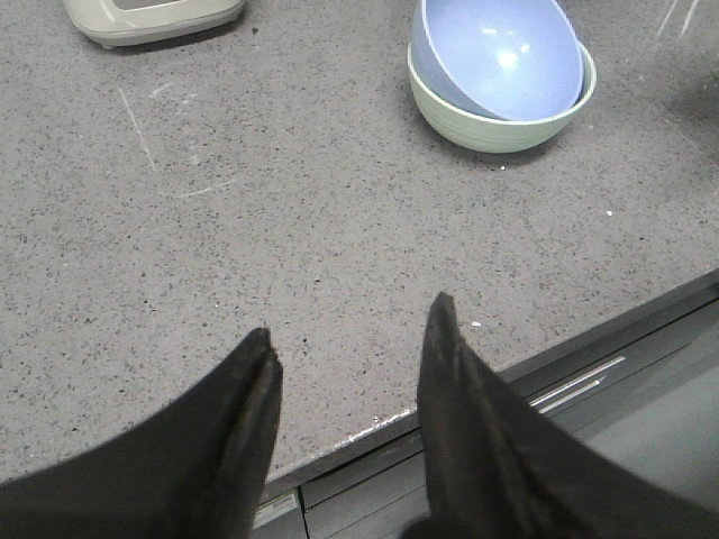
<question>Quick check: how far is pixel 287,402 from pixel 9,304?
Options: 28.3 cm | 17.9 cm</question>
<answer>17.9 cm</answer>
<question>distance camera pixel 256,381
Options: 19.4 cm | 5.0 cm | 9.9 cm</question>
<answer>9.9 cm</answer>
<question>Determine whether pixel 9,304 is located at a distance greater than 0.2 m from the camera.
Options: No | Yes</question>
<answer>Yes</answer>
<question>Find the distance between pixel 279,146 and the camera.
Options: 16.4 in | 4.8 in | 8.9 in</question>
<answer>16.4 in</answer>
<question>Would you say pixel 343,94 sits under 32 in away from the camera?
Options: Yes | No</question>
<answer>Yes</answer>
